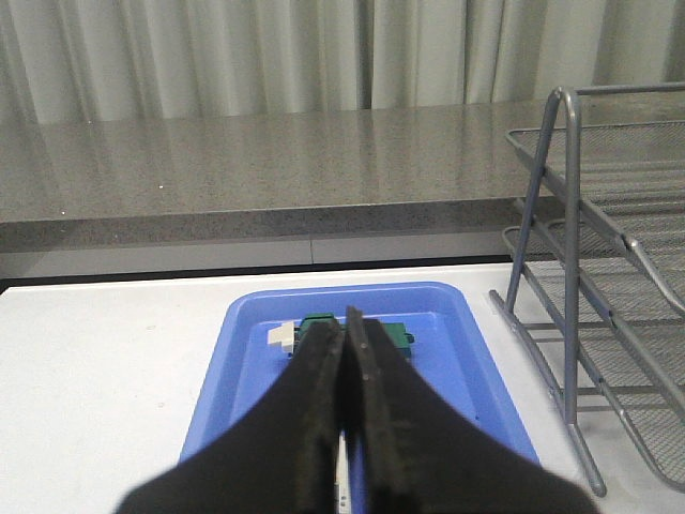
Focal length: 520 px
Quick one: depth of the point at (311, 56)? 1240 mm
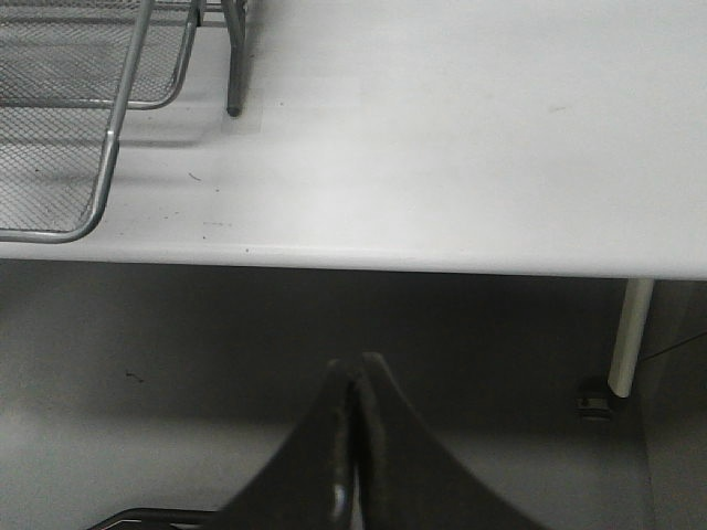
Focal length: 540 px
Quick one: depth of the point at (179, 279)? 1102 mm
